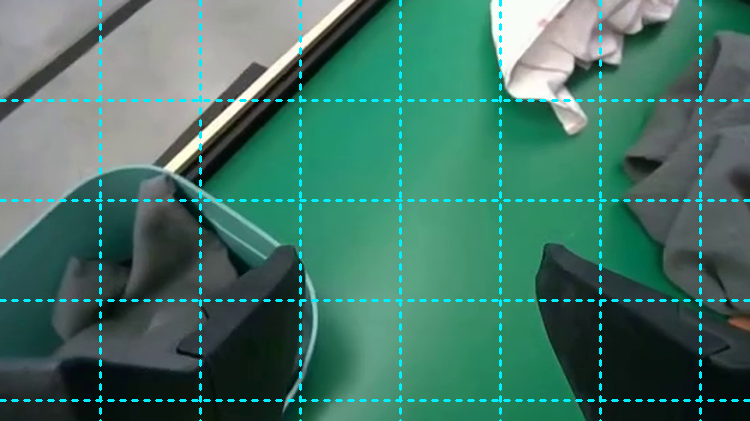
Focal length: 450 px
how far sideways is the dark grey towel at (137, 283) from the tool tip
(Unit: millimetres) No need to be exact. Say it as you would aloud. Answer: left by one hundred eighty-four millimetres
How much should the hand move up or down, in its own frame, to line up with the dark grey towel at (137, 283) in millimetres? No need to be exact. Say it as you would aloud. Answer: down by one hundred eighteen millimetres
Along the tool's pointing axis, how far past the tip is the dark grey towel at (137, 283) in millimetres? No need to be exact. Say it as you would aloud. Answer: one hundred eighty-four millimetres
